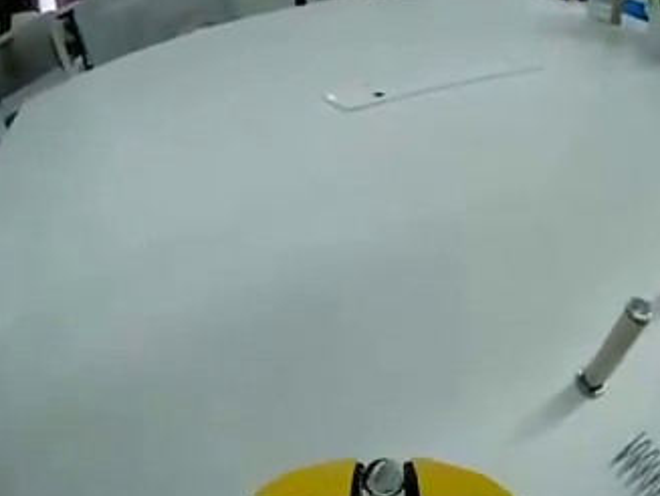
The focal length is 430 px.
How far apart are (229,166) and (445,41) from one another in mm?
415

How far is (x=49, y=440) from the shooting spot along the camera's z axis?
18.1 centimetres

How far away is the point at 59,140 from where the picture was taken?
0.48 metres

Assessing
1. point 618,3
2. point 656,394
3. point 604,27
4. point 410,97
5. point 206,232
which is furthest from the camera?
point 604,27

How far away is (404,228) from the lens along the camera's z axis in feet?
0.88

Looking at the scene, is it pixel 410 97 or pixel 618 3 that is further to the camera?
pixel 618 3

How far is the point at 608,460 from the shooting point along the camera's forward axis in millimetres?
141

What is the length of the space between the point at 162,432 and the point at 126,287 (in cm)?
11.2

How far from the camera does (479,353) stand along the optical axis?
0.637ft

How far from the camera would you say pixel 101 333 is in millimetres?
232

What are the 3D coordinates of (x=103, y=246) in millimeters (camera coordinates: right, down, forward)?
(-174, -2, 295)

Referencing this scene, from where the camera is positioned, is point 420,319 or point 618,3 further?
point 618,3

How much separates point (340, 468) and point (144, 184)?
0.32m

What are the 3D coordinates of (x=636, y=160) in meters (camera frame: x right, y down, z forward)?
(0.273, -0.084, 0.307)

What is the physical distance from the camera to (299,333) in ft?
0.71

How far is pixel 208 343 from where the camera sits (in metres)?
0.22

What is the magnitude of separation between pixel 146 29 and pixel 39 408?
101.6 centimetres

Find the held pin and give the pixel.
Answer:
(384, 484)
